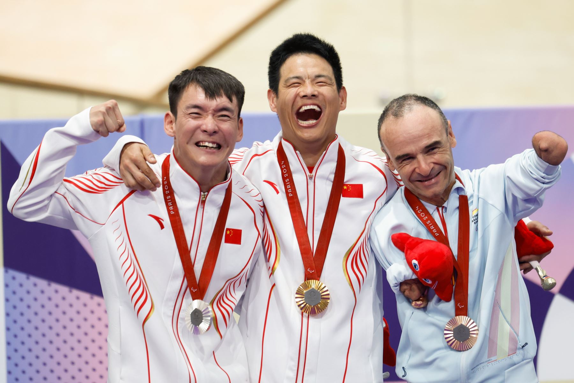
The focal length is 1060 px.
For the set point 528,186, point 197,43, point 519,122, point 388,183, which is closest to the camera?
point 528,186

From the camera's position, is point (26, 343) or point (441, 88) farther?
point (441, 88)

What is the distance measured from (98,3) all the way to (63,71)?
103 cm

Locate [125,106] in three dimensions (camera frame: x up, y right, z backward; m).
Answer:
(0.96, -1.82, -11.97)

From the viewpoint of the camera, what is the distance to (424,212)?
4.70 metres

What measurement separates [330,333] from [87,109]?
57.2 inches

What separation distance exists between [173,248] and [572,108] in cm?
327

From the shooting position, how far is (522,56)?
1287cm

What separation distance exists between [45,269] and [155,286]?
243cm

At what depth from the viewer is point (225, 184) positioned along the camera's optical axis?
4812 millimetres

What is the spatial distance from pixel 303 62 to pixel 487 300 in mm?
1554

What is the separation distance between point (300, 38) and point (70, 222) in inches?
58.9

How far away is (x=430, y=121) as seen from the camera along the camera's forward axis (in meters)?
4.61

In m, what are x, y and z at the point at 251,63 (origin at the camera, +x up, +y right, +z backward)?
(1.49, -0.41, -12.42)

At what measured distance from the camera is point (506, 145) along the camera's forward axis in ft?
22.4

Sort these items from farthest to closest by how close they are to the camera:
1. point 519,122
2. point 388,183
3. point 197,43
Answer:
1. point 197,43
2. point 519,122
3. point 388,183

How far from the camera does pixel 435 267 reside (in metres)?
4.13

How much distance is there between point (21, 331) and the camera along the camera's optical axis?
22.5 ft

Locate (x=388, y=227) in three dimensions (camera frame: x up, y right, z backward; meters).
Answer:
(-0.16, 0.46, -4.75)

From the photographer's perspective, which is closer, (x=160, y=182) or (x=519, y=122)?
(x=160, y=182)

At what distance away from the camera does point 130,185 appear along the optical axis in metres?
4.57

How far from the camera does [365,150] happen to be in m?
5.58
